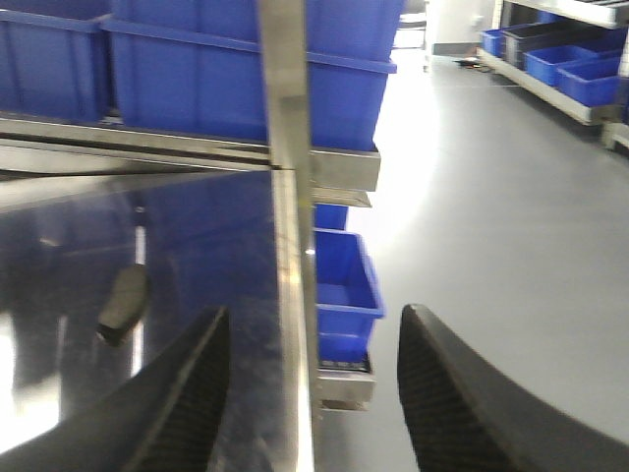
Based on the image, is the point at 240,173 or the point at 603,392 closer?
the point at 240,173

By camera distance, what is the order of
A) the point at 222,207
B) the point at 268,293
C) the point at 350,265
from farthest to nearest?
the point at 350,265
the point at 222,207
the point at 268,293

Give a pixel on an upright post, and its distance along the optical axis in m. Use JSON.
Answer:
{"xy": [285, 148], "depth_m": 0.791}

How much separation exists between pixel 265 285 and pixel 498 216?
6.406 ft

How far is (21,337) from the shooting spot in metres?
0.436

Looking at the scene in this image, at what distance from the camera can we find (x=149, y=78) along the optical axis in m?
0.811

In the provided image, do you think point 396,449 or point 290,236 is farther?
point 396,449

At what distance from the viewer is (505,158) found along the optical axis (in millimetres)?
2812

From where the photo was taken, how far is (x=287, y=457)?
338 millimetres

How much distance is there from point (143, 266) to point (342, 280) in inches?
42.56

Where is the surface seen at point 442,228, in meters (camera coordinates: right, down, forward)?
(0.575, 0.036, 2.151)

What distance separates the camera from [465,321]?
1.634 metres

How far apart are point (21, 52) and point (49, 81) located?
0.188 feet

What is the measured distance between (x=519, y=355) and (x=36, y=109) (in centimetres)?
142.4

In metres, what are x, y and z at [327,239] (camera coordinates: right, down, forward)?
(0.045, 0.057, 1.464)

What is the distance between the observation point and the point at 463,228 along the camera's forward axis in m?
2.148

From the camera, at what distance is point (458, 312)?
65.87 inches

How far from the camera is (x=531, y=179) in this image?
2.565 metres
